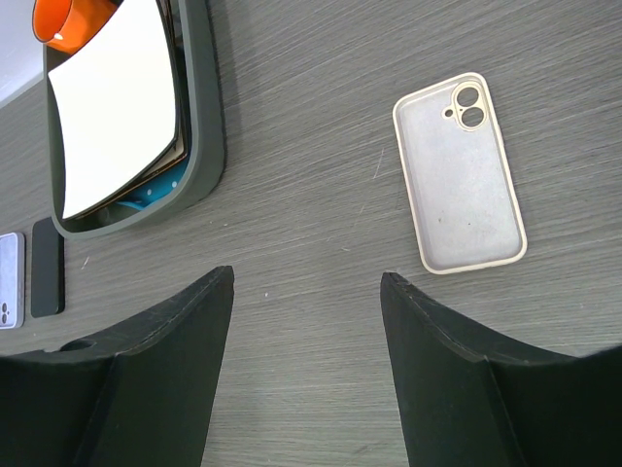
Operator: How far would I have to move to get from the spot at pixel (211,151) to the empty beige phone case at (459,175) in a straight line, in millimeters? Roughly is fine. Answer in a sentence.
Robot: The estimated distance from the empty beige phone case at (459,175) to the spot at pixel (211,151) is 235 mm.
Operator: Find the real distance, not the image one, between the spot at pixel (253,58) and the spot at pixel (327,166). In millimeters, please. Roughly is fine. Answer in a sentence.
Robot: The spot at pixel (253,58) and the spot at pixel (327,166) are 160 mm apart.
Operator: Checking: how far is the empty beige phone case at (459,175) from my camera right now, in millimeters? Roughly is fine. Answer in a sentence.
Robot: Measured from the camera, the empty beige phone case at (459,175) is 300 mm away.
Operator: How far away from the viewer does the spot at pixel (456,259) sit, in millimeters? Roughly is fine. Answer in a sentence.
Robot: In this image, the depth of the spot at pixel (456,259) is roughly 295 mm.
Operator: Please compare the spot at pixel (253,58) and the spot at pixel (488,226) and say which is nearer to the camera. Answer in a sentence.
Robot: Comparing how far the spot at pixel (253,58) and the spot at pixel (488,226) are from the camera, the nearer is the spot at pixel (488,226).
